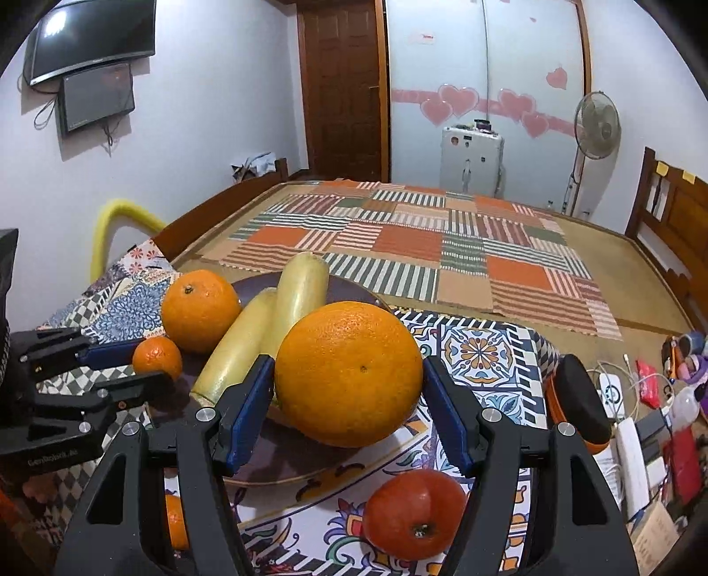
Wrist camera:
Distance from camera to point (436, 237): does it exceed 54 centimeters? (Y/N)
Y
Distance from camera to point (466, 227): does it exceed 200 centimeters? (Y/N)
N
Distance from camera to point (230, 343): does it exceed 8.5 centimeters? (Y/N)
Y
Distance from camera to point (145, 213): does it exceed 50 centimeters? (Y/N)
Y
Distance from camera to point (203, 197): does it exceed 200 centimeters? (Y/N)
N
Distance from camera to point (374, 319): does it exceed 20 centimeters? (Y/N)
N
